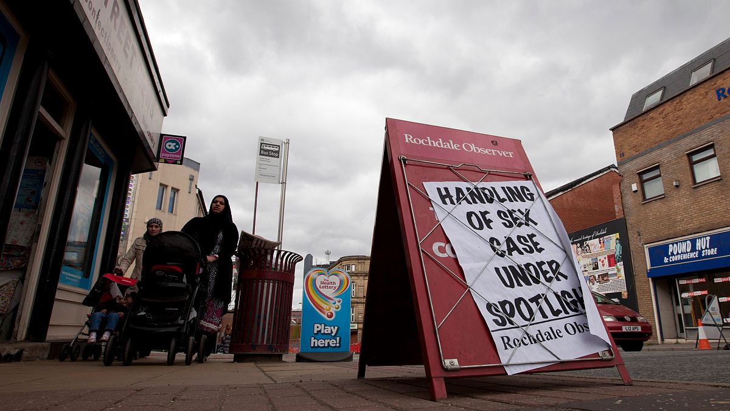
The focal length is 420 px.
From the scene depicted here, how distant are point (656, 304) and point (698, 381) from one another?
13835 millimetres

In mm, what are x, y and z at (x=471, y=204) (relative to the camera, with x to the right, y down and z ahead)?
(726, -4, 2902)

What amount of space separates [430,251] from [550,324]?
85 centimetres

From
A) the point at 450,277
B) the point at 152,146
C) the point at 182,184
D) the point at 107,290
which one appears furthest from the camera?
the point at 182,184

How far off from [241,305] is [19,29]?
4.00 m

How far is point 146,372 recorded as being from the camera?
3.49 meters

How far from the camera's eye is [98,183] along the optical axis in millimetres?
7379

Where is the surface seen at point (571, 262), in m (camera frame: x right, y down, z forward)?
(1.41, 0.39, 2.89)

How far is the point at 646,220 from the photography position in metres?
15.1

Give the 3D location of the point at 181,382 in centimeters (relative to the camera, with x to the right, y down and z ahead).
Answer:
(-121, 117, 280)

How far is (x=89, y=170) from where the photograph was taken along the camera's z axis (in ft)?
22.7

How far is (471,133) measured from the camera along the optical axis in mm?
3418

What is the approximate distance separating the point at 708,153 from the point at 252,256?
14.6m

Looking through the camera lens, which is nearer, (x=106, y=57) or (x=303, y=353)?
(x=106, y=57)

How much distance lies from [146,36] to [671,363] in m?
8.98

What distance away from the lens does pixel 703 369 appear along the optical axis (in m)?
3.95

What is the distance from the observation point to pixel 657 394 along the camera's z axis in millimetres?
2143

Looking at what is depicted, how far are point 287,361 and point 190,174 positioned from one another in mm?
28207

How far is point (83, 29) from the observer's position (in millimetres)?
4688

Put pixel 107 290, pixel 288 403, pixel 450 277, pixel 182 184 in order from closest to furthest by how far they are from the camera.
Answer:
pixel 288 403 < pixel 450 277 < pixel 107 290 < pixel 182 184

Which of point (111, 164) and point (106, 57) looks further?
point (111, 164)

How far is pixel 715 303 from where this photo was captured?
32.3 feet

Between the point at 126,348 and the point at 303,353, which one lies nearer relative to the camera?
the point at 126,348
